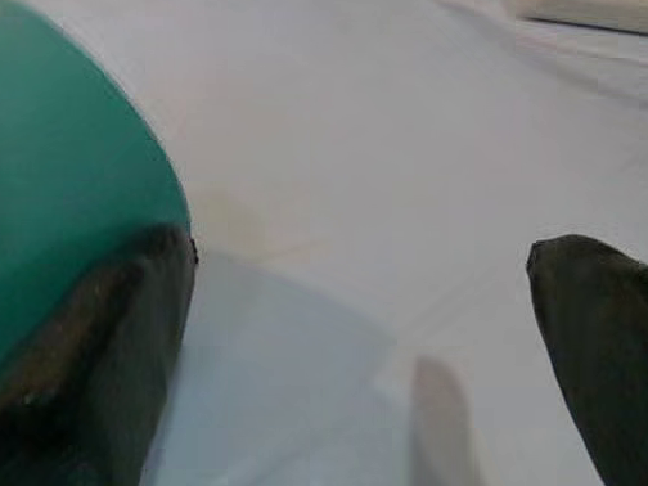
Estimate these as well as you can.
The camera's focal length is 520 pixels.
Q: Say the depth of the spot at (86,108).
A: The camera is 9.1 cm from the spot at (86,108).
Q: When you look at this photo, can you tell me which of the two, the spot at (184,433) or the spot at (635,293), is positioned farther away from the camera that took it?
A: It's the spot at (184,433).
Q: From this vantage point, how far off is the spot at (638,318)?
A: It's about 7.1 cm away.
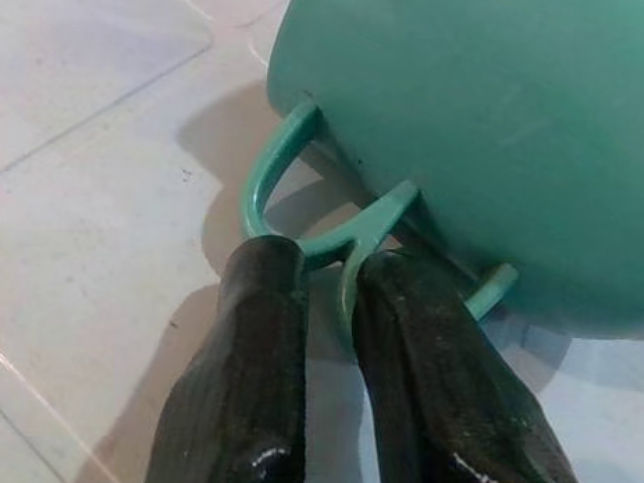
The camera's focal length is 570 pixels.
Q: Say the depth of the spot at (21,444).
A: The camera is 8.4 cm from the spot at (21,444).
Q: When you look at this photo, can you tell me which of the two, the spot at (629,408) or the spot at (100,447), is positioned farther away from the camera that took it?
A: It's the spot at (629,408).
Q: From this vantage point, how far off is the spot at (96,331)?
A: It's about 9.9 cm away.
